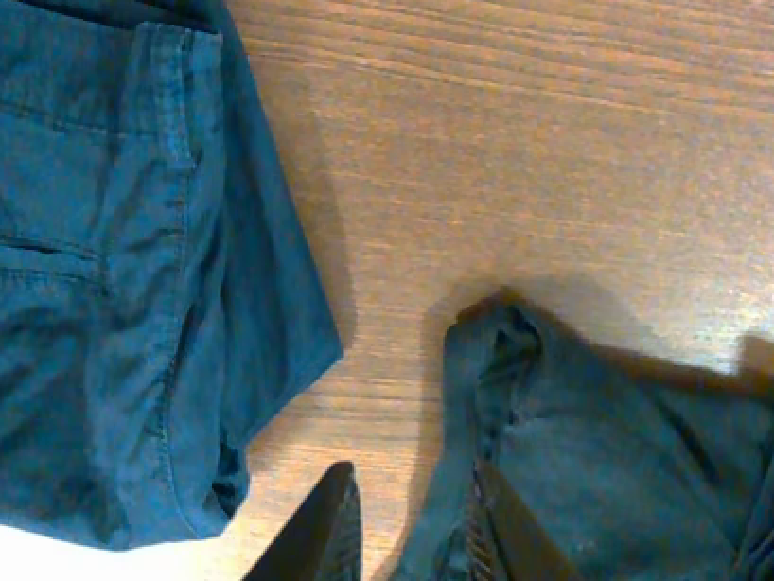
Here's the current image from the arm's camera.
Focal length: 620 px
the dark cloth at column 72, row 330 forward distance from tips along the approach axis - 6.2 in
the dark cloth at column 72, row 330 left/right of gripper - left
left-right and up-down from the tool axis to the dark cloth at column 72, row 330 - 5.9 in left, 2.6 in down
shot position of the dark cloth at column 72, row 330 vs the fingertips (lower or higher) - higher
